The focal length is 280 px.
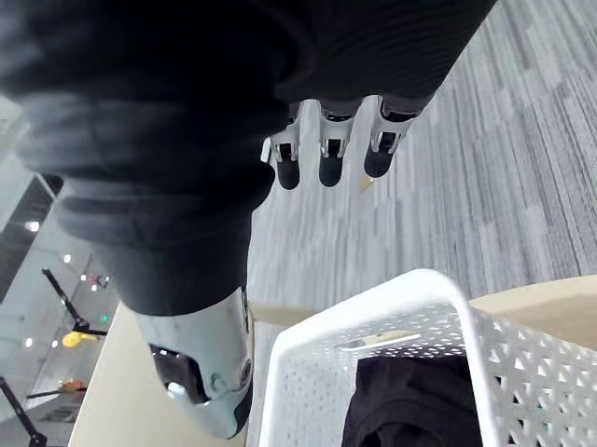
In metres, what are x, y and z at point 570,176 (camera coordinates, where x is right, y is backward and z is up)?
(0.555, -0.552, 0.112)

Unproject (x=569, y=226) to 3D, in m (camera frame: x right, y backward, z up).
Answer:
(0.532, -0.532, 0.011)

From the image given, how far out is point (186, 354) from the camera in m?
0.076

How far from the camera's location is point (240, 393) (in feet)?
0.314

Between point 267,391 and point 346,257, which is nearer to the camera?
point 267,391

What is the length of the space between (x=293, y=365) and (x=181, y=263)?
0.304m

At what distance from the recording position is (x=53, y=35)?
35 mm

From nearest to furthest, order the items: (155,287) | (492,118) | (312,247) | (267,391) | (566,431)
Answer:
1. (155,287)
2. (566,431)
3. (267,391)
4. (492,118)
5. (312,247)

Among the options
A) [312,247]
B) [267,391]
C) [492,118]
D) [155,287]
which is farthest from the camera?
[312,247]

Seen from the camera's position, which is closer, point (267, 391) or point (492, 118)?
point (267, 391)

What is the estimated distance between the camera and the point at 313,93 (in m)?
0.067

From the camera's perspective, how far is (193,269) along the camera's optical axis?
0.204ft

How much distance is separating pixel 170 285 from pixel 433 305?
0.160 meters

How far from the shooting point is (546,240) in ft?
1.843

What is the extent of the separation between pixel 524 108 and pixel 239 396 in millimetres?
894

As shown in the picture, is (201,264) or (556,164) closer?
(201,264)

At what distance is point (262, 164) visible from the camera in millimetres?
64

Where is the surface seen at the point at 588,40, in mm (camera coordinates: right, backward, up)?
(632, -571, 411)

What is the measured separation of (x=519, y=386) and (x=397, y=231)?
2.853 feet

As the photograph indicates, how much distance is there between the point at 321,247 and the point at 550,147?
0.995 meters

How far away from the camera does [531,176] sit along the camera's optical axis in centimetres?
62.0

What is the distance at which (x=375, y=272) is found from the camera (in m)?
1.015
